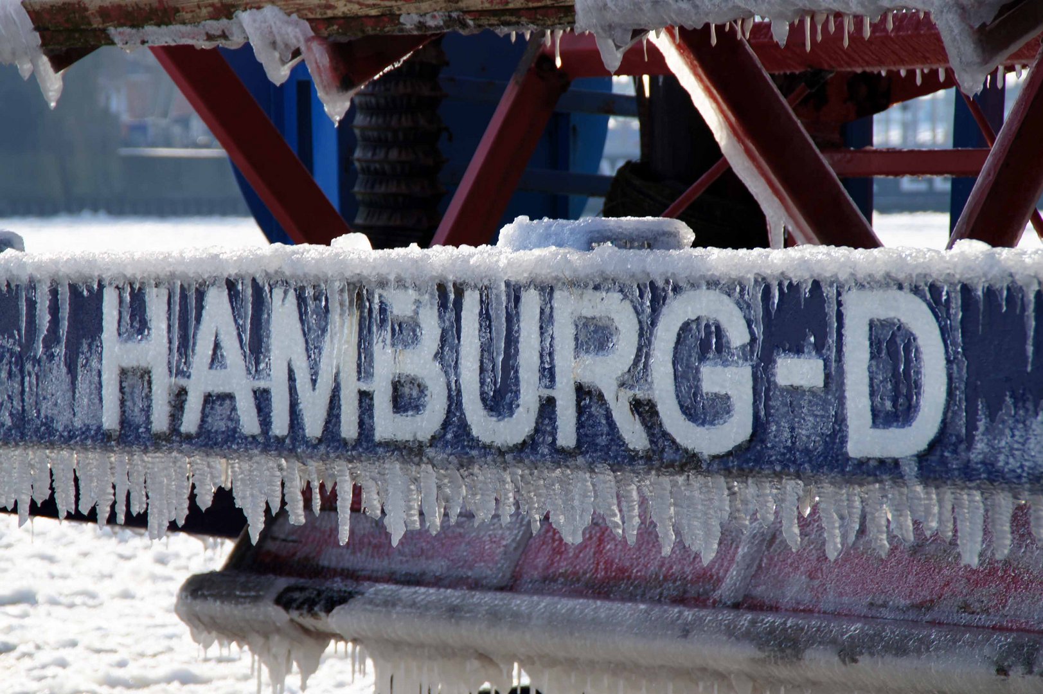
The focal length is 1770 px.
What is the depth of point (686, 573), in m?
2.34
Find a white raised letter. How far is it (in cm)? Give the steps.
Pixel: (860, 373)
Opposite edges: (887, 289), (895, 456)
Size in the image = √((895 − 887)² + (456 − 289)²) = 167 px
Actual size ≈ 17.9 cm
Distance = focal length × actual size / size in the image = 1770 × 17.9 / 167 = 189.7 cm
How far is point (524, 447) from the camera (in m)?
2.02
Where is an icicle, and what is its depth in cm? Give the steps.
Pixel: (344, 502)
Opposite edges: (341, 461), (346, 543)
Size in the image = √((346 − 341)² + (543 − 461)²) = 82 px
Actual size ≈ 9.9 cm
Distance = focal length × actual size / size in the image = 1770 × 9.9 / 82 = 213.7 cm
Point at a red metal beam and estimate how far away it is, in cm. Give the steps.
Pixel: (766, 135)
Opposite edges: (681, 30), (856, 247)
Size in the image = √((856 − 681)² + (247 − 30)²) = 279 px
Actual size ≈ 40.5 cm
Distance = focal length × actual size / size in the image = 1770 × 40.5 / 279 = 256.9 cm
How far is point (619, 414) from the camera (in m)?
1.97
